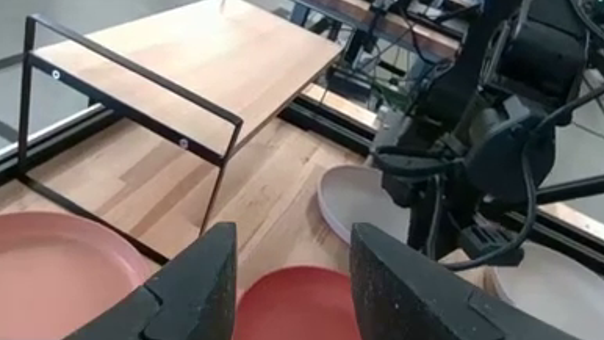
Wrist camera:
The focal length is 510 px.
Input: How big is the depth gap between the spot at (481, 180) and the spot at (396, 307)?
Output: 36.1 centimetres
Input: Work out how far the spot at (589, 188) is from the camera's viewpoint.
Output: 73.3 centimetres
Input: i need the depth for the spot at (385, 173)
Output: 54.4 centimetres
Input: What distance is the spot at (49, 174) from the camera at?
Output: 51.3 centimetres
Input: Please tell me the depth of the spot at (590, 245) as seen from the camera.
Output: 80.6 centimetres
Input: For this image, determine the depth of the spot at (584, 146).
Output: 410.3 centimetres
